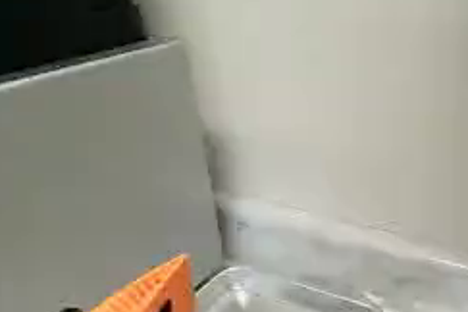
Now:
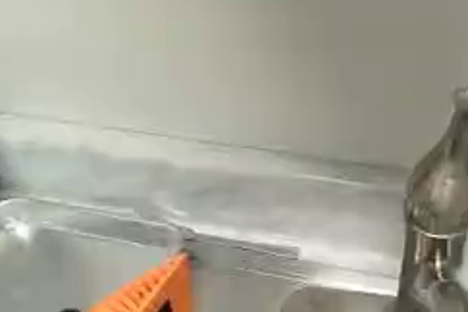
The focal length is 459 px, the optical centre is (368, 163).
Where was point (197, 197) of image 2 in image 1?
[398, 285]
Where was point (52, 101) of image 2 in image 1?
[296, 191]
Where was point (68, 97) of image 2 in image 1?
[310, 189]
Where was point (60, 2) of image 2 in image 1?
[336, 118]
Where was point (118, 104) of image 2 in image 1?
[350, 199]
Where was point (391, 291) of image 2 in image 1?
out of view
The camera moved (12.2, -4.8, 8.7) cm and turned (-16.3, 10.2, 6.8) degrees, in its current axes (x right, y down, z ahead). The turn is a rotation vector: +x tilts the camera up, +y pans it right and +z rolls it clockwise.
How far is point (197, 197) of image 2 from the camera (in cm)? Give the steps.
Same point in image 1: (398, 285)
Lens distortion: small
Without the rotation = (398, 285) rotated by (16.3, -10.2, -6.8) degrees = (322, 152)
Parallax in x = 322 - 197 = 125 px
Pixels from centre = 322 - 368 = -46 px
Depth = (focal length * move right - pixels from centre * move ahead) / parallax = (459 * 12.2 - (-46) * 8.7) / 125 = (5599.8 - (-400.2)) / 125 = 6000 / 125 = 48.0 cm
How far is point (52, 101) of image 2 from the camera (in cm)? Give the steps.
Same point in image 1: (296, 191)
Lens distortion: small
Without the rotation = (296, 191) rotated by (16.3, -10.2, -6.8) degrees = (202, 71)
Parallax in x = 202 - 52 = 150 px
Pixels from centre = 202 - 368 = -166 px
Depth = (focal length * move right - pixels from centre * move ahead) / parallax = (459 * 12.2 - (-166) * 8.7) / 150 = (5599.8 - (-1444.2)) / 150 = 7044 / 150 = 47.0 cm
